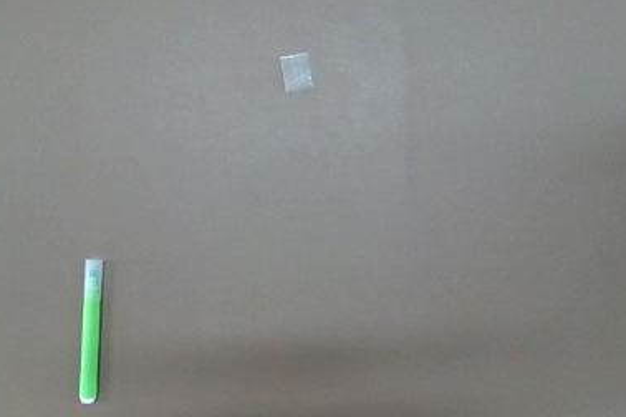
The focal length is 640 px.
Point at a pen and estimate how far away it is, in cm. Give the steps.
Pixel: (91, 333)
Endpoints: (89, 403), (92, 259)
Span in the image = sqrt((92 - 89)**2 + (403 - 259)**2) = 144 px
True span ~ 13.3 cm
Distance = focal length * true span / span in the image = 640 * 13.3 / 144 = 59.1 cm
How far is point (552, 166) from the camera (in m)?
0.547
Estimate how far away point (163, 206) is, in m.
0.571
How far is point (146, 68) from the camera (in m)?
0.559
